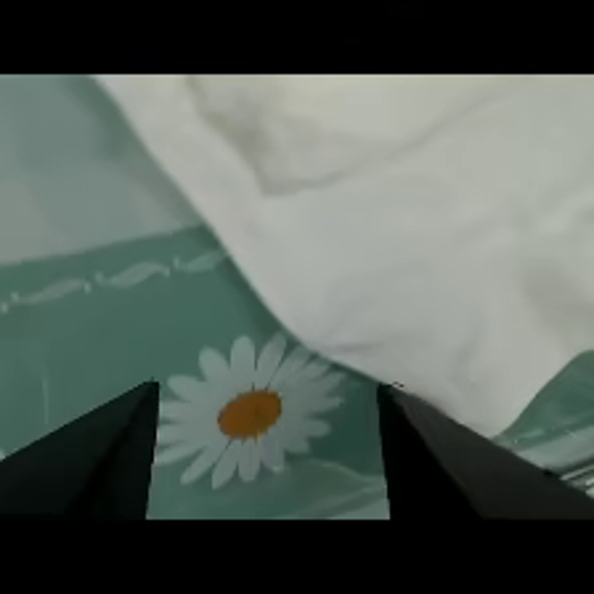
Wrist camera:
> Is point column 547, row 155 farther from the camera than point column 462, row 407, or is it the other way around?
point column 462, row 407
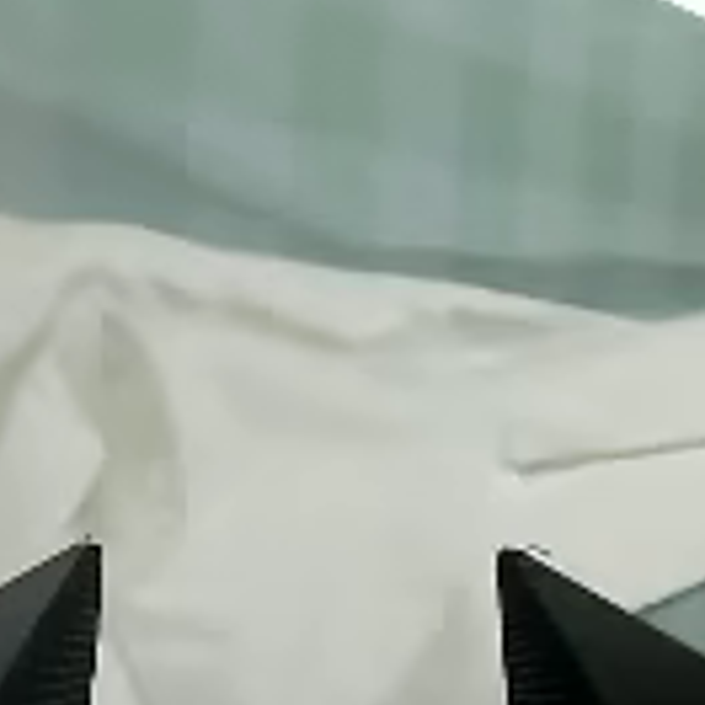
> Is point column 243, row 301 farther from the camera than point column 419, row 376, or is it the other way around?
point column 419, row 376
